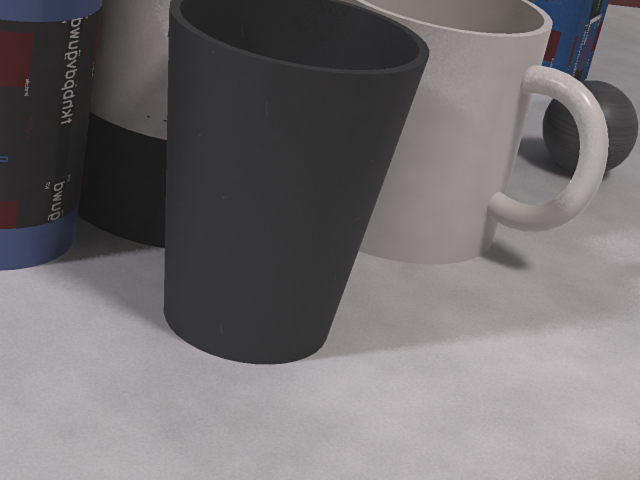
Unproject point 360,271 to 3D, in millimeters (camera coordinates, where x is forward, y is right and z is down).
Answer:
(453, 14, 11)

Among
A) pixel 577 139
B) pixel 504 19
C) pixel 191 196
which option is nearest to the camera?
pixel 191 196

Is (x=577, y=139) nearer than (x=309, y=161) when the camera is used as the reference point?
No

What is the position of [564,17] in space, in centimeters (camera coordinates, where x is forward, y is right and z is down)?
(66.5, 12.8, -11.6)

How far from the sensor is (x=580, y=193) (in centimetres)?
44.8

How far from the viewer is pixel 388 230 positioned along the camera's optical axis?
46.2cm

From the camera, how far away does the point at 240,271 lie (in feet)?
1.203

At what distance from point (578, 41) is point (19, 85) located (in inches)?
14.83

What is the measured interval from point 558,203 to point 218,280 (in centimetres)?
14.5

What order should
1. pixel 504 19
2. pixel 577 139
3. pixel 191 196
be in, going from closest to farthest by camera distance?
pixel 191 196 → pixel 504 19 → pixel 577 139

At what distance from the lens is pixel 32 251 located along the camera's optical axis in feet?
1.343

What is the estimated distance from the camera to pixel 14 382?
0.353 meters

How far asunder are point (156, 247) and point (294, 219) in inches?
3.83

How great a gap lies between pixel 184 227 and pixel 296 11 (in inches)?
3.15

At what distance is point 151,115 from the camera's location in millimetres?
421

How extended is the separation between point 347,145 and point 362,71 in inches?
0.86

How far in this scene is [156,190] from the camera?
43.2 cm

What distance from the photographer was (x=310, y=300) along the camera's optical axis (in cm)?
37.8

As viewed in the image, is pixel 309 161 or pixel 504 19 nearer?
pixel 309 161

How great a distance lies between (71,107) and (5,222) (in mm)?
42

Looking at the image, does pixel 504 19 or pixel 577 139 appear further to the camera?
pixel 577 139

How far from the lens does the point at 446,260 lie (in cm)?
47.1

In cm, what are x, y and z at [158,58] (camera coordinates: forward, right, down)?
(41.2, -5.2, -5.9)
